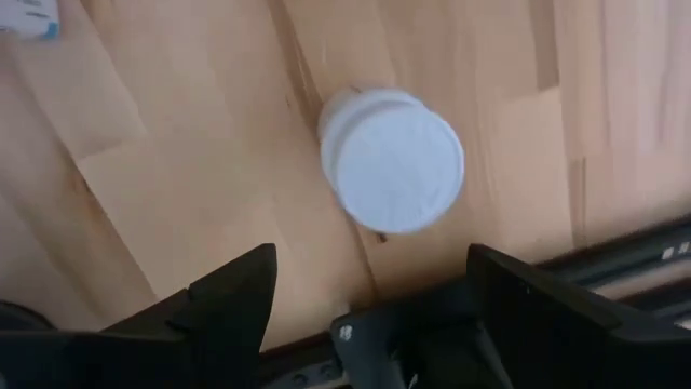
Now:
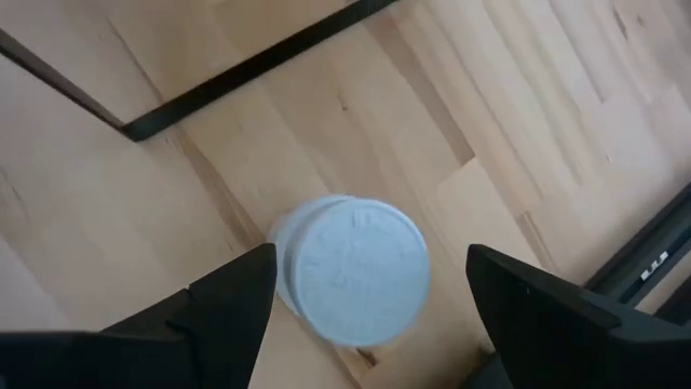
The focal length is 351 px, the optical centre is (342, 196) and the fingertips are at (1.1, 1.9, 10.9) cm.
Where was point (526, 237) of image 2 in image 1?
[569, 183]
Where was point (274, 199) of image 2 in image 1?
[340, 71]
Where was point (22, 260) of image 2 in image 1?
[113, 63]
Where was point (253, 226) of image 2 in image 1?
[313, 90]
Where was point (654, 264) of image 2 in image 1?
[684, 246]
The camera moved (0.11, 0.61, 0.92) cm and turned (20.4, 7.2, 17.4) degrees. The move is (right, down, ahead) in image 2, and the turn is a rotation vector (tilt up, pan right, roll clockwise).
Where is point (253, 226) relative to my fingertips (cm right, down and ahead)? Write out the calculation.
Same point in image 1: (313, 90)
Lens distortion: small
With the camera's turn undone = (313, 90) rotated by (-20.4, -7.2, -17.4) degrees = (259, 235)
Parallax in y = 235 − 226 = 9 px, too small to triangulate
Depth by eye ≈ 18.0 cm
Right of the camera = (x − centre x) × depth ÷ focal length = (253 − 342) × 18.0 ÷ 351 = -4.6 cm
Down from the camera = (y − centre y) × depth ÷ focal length = (226 − 196) × 18.0 ÷ 351 = 1.5 cm
From the fingertips = (right, down, depth) − fingertips = (-4.6, 1.5, 18.0) − (1.1, 1.9, 10.9) = (-5.7, -0.4, 7.1) cm
Would closing now pinch that exact spot? no
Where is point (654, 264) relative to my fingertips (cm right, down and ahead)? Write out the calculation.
Same point in image 1: (684, 246)
Lens distortion: small, but the parallax is too slight for a reliable depth
Depth by eye ≈ 21.8 cm
Right of the camera ≈ 19.6 cm
Down from the camera ≈ 4.2 cm
From the fingertips = (right, down, depth) − fingertips = (19.6, 4.2, 21.8) − (1.1, 1.9, 10.9) = (18.5, 2.3, 10.9) cm
Would closing now pinch that exact spot? no
